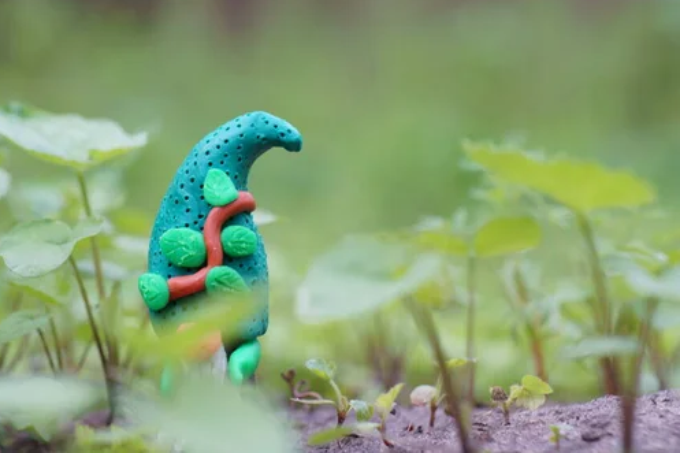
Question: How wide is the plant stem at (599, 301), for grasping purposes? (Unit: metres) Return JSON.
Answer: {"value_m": 0.003}

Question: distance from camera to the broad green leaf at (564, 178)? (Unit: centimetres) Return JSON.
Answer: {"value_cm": 26.8}

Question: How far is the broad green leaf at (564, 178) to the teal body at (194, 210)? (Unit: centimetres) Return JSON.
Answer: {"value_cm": 8.3}

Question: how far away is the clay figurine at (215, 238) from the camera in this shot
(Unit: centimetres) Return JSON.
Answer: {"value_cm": 29.1}

